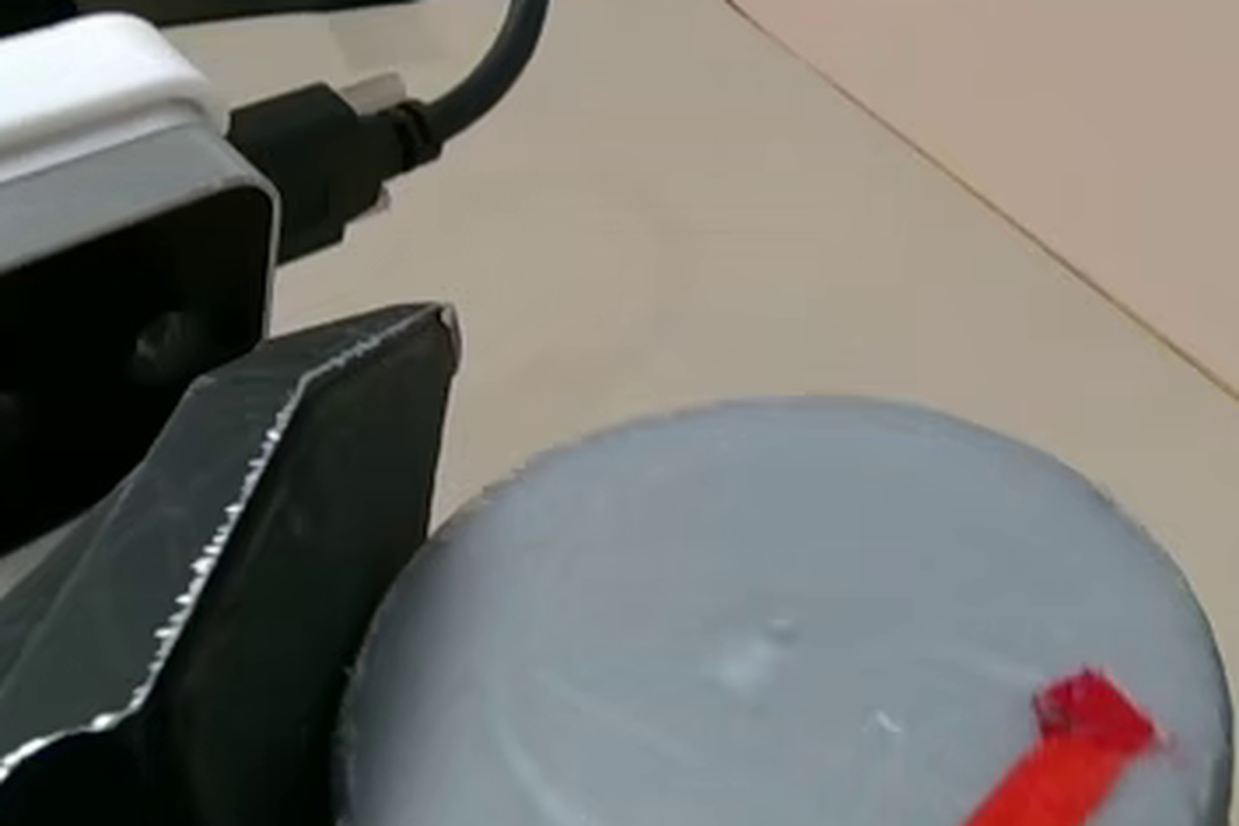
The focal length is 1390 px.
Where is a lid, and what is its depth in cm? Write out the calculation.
Pixel: (785, 701)
Endpoints: (378, 625), (1228, 784)
Size in the image = sqrt((1228 - 378)^2 + (784 - 625)^2) = 865 px
True size ≈ 4.5 cm
Depth = focal length * true size / size in the image = 1390 * 4.5 / 865 = 7.2 cm
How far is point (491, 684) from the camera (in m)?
0.07
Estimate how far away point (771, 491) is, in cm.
7.8
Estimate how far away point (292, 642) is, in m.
0.07
